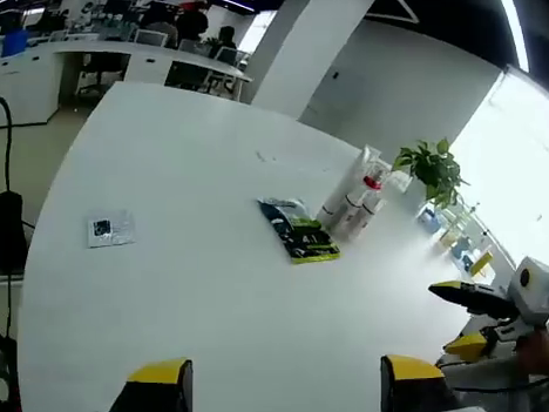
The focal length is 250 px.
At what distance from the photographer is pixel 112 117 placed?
493mm

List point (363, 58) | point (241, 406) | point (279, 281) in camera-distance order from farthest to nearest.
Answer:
1. point (363, 58)
2. point (279, 281)
3. point (241, 406)

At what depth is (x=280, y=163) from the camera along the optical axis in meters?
0.659

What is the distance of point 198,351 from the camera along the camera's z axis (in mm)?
201

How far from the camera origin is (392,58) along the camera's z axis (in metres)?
2.613

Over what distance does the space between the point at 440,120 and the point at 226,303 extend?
113.92 inches

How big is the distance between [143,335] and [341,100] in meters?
3.617

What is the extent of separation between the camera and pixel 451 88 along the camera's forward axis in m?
2.043

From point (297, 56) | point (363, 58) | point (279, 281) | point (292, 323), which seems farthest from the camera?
point (363, 58)

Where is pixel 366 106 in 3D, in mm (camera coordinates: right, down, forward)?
(1177, -1356, 2931)

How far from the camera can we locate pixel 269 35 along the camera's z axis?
2509mm

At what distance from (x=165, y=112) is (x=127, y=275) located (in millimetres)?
559

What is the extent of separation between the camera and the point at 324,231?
0.472m

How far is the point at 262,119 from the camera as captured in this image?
97.6cm

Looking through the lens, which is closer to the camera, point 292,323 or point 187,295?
point 187,295

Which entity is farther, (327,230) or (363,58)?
(363,58)

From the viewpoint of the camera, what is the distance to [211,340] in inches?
8.51

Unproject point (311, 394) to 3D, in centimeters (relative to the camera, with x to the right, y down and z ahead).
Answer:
(3.9, 19.8, 20.5)

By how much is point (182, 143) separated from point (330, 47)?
275.7 cm

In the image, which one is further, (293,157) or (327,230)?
(293,157)

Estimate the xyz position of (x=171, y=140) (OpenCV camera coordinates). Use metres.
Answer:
(-0.230, -0.155, 0.515)

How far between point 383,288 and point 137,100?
833mm

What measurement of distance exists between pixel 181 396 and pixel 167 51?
3005 millimetres
